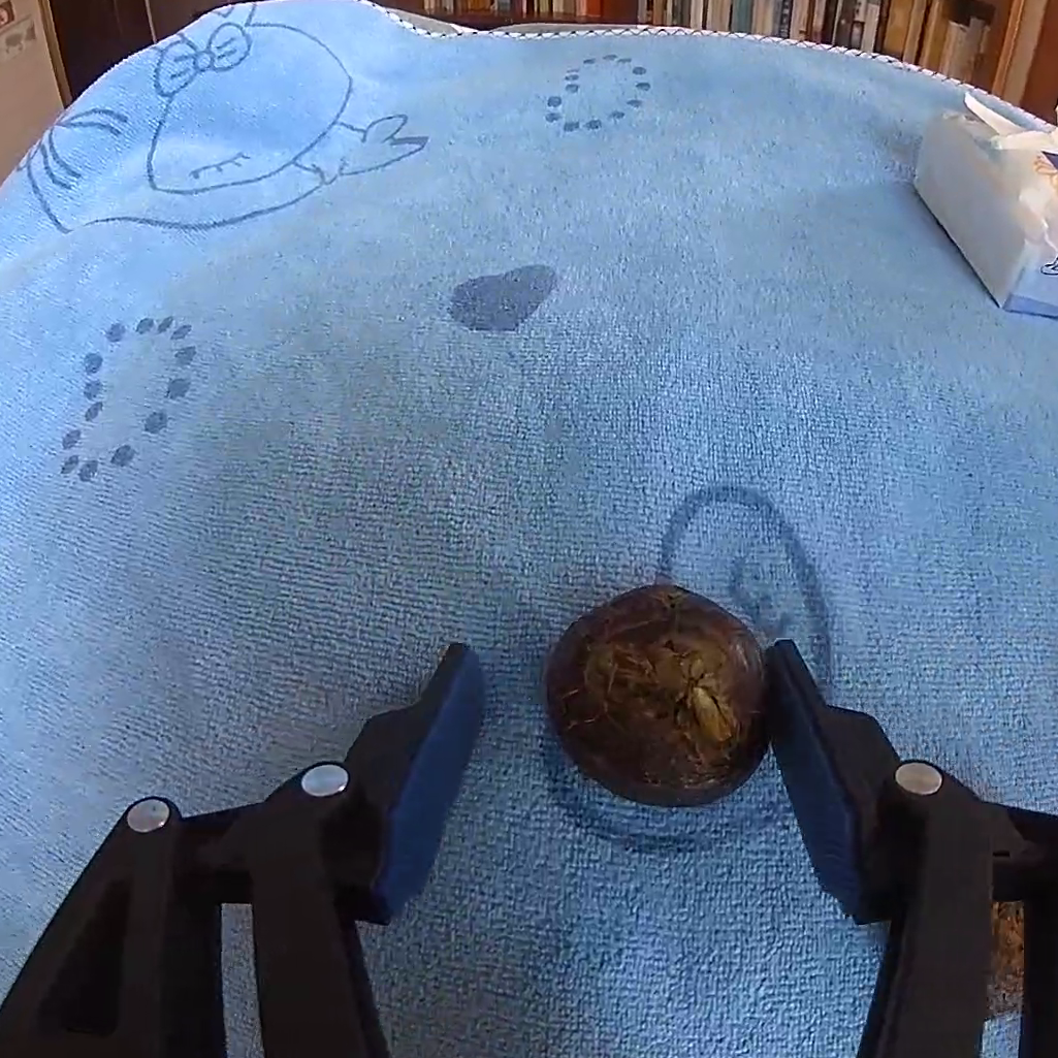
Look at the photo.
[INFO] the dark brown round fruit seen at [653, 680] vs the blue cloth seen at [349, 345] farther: The blue cloth
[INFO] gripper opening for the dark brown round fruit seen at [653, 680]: 3.8 cm
